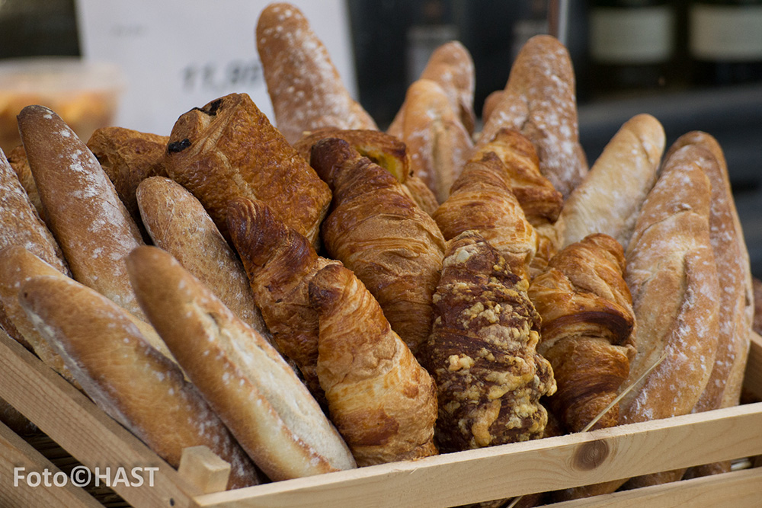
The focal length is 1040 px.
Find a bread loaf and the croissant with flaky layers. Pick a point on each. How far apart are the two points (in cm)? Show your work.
Bread loaf: at (129, 374), depth ≈ 61.9 cm
Croissant with flaky layers: at (485, 351), depth ≈ 68.6 cm
Difference in the image plane ≈ 21.8 cm
Depth difference = 68.6 - 61.9 = 6.7 cm
Straight-line distance = √(difference in the image plane² + depth difference²) = √(21.8² + 6.7²) = 22.8 cm
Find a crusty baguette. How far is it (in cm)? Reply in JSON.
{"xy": [673, 292], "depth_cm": 82.7}
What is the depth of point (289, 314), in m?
0.682
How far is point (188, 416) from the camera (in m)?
0.633
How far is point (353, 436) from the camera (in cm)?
67.0
